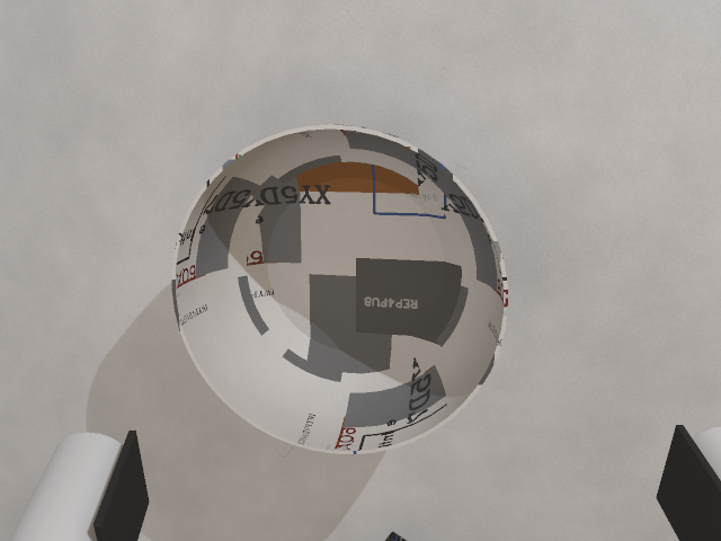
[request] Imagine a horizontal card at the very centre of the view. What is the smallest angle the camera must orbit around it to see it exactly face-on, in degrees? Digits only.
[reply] 17
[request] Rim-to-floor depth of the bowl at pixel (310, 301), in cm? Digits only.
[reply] 4
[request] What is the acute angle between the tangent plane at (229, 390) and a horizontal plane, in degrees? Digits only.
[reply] 86
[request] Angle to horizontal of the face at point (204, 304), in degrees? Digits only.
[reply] 73
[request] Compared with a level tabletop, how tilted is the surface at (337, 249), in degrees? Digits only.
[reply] 0
